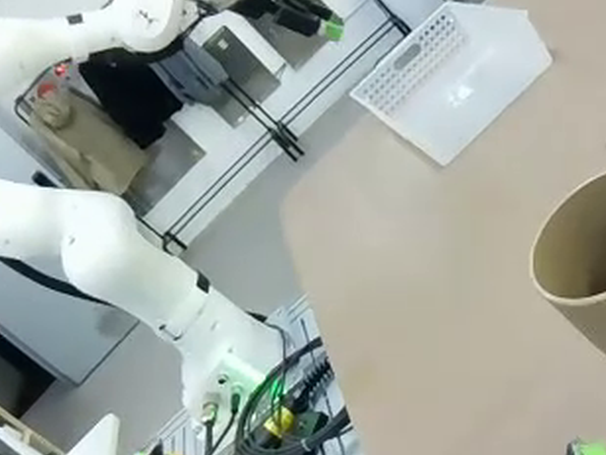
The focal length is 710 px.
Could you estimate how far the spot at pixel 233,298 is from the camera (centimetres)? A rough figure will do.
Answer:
347 centimetres
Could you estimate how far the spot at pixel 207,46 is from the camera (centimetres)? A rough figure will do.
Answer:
407 centimetres
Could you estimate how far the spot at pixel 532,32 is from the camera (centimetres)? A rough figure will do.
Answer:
78 centimetres
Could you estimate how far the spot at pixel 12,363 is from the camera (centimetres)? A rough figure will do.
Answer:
521 centimetres
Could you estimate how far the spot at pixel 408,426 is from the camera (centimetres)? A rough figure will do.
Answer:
58 centimetres
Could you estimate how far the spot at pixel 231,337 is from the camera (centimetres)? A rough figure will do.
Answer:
107 centimetres
